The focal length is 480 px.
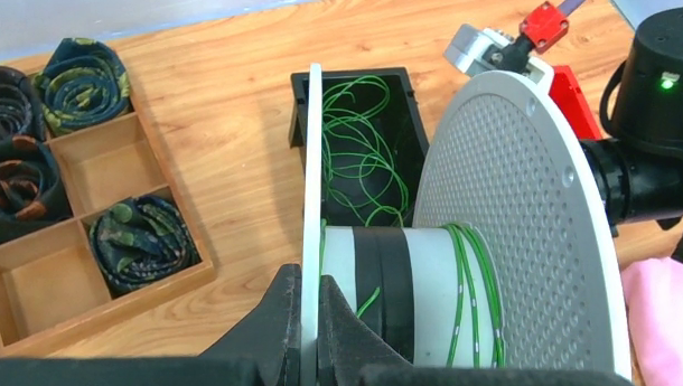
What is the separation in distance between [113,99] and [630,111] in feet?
1.397

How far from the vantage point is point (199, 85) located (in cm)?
54.6

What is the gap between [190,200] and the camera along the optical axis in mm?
483

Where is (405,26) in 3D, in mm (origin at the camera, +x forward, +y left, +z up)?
(645, -82, 215)

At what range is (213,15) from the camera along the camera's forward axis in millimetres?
592

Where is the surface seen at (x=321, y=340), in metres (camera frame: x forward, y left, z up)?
(0.088, 0.004, -0.027)

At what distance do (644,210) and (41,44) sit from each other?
59.1cm

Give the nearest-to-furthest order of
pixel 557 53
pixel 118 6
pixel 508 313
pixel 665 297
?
pixel 508 313, pixel 665 297, pixel 118 6, pixel 557 53

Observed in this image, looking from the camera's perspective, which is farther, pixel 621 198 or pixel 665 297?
pixel 665 297

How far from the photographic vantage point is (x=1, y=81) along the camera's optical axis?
1.398 ft

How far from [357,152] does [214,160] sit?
156 mm

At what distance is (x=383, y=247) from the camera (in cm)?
16.8

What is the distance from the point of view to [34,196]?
424mm

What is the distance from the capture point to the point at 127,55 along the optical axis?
0.546 meters

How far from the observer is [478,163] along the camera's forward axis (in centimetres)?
17.8

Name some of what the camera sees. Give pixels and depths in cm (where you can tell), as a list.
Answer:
- grey spool (523,206): 14.4 cm
- wooden tray (43,273): 41.9 cm
- cables (471,297)
- open black box (299,116)

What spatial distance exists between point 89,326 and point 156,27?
0.360 m

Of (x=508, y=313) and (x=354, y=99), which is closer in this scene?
(x=508, y=313)
